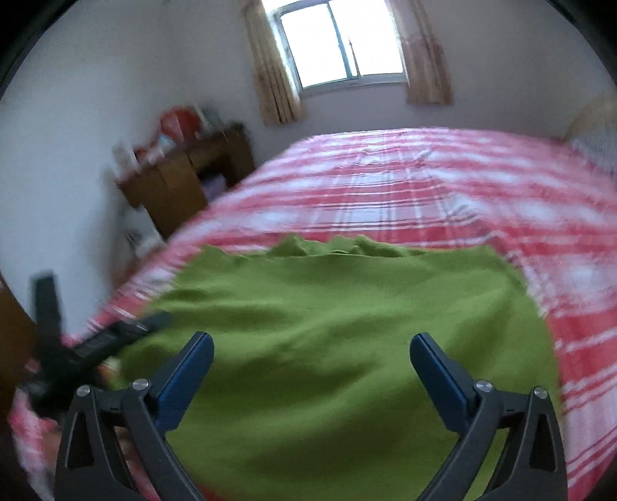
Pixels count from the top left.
Query: Quick one: depth of the surface at [172, 169]? Give it in feet.
Result: 4.3 feet
Query: What's the z-distance of the surface at [128, 141] from the camera? Give it in feet.
Result: 4.4 feet
Query: Let me know the depth of the surface at [364, 198]. Give it in feet.
Result: 1.3 feet
Query: What depth would a depth sensor at the camera report for the surface at [154, 147]? Give it in feet.
Result: 4.7 feet
Query: The surface at [139, 202] nearer to the lens than the surface at [263, 324]? Write 1 for yes and 0 for no.
Result: 0
